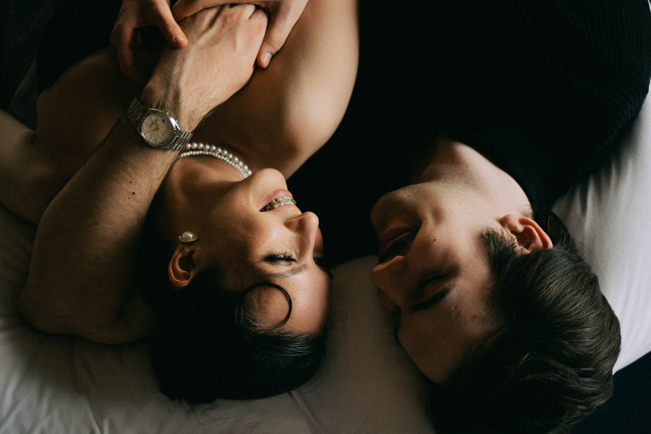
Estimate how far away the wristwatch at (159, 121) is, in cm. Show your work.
Endpoints: (129, 106), (183, 147)
Real span ≈ 7.2 cm
Span in the image = √((183 − 129)² + (147 − 106)²) = 68 px
Focal length ≈ 960 px
Distance from the camera = focal length × real span / span in the image = 960 × 7.2 / 68 = 101.6 cm
